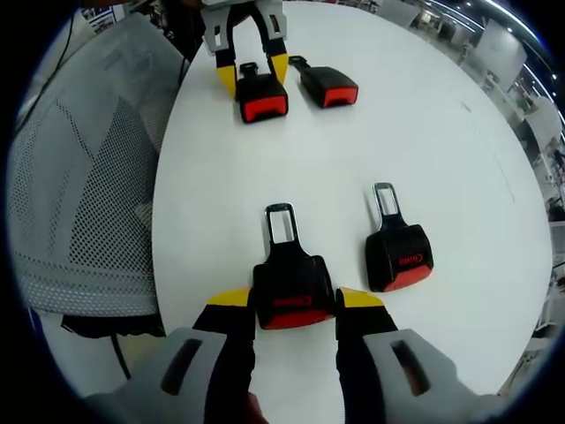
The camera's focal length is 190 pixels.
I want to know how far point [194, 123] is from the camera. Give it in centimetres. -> Looks like 19.1 centimetres.
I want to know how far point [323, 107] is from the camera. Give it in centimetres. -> Looks like 19.4 centimetres.
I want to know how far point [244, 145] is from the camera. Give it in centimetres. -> Looks like 17.8 centimetres.
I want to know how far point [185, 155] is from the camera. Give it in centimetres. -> Looks like 17.2 centimetres.
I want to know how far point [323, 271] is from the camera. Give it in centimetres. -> Looks like 12.2 centimetres.
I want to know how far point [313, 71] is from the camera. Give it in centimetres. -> Looks like 19.1 centimetres.
